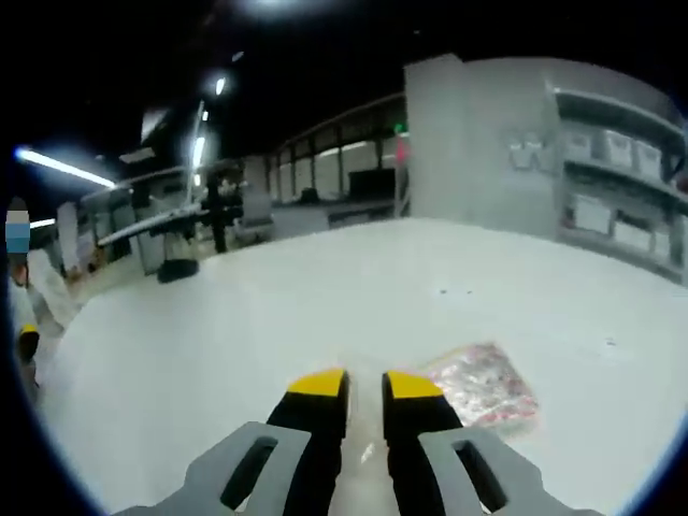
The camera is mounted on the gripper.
Depth-wise, the surface at column 305, row 243 or the surface at column 284, row 272: which comes first?
The surface at column 284, row 272 sits closer.
i need the depth for the surface at column 482, row 133
I'd say 1.87m.
Tell me which of the surface at column 435, row 160 and the surface at column 295, row 280 sits nearer to the lens.
Going with the surface at column 295, row 280.
Camera distance of the surface at column 369, row 134?
That's 3.34m.
How far does the camera sit from the surface at column 278, row 226?
Estimated at 2.52m.
